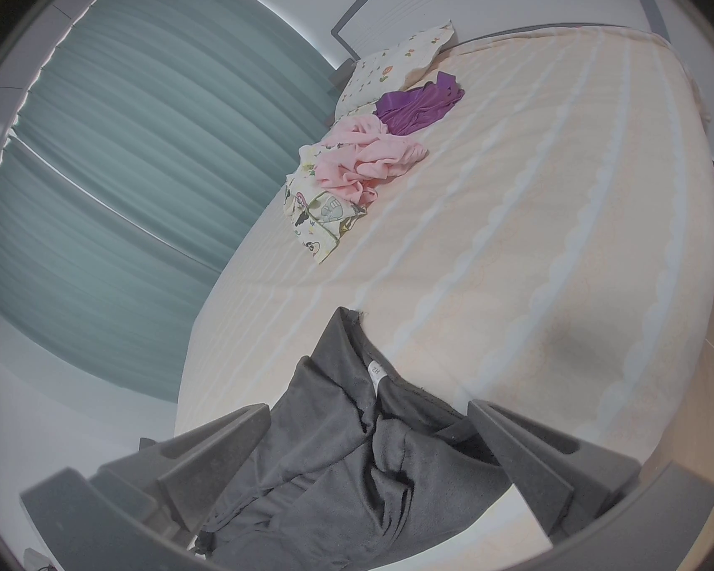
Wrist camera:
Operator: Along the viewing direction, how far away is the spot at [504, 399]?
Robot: approximately 11.0 centimetres
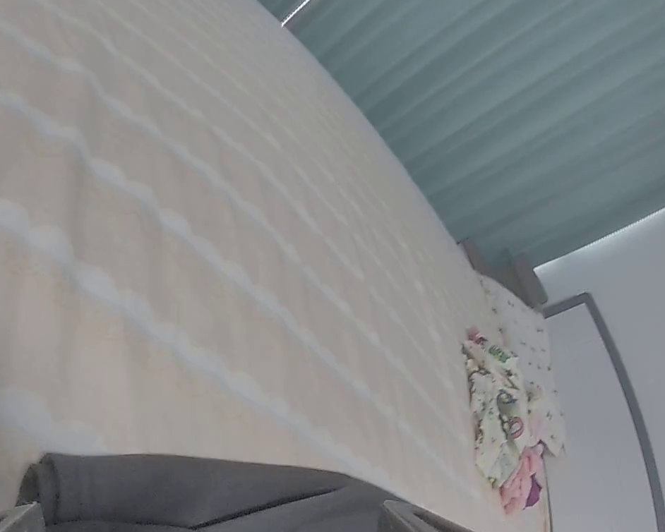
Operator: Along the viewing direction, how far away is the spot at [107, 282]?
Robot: approximately 16.8 centimetres
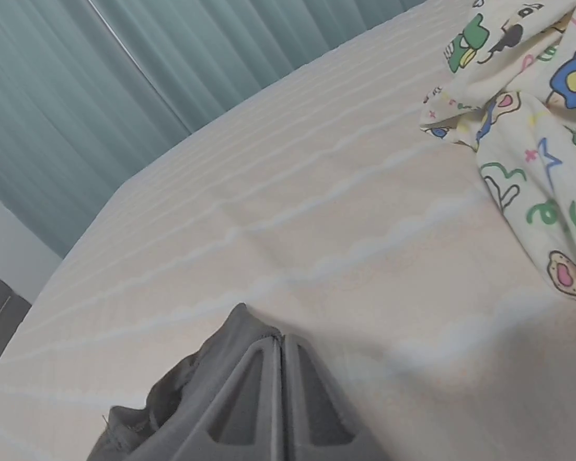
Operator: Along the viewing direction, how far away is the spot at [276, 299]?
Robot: approximately 18.6 centimetres
